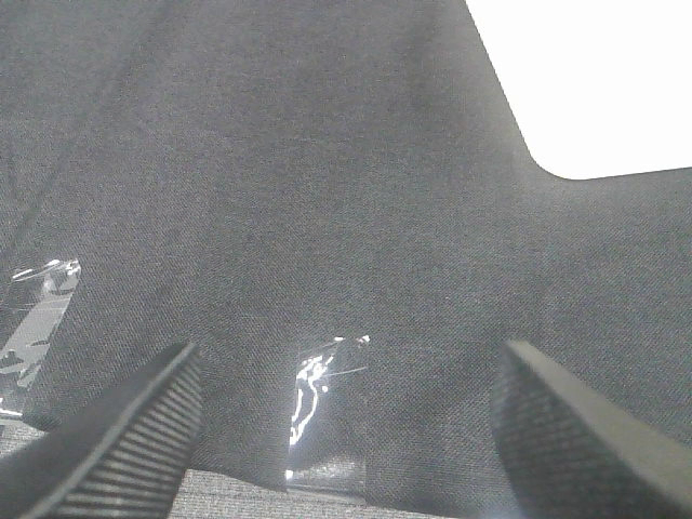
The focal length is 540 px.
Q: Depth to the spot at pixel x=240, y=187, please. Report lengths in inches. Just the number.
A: 16.8
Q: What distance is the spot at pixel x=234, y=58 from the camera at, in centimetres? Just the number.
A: 51.3
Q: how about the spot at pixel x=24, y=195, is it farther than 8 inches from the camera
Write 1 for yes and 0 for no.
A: 1
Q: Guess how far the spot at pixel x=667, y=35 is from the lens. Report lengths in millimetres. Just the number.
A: 509
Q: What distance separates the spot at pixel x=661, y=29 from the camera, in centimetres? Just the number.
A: 51.4
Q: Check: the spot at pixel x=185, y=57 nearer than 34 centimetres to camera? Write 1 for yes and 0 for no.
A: 0
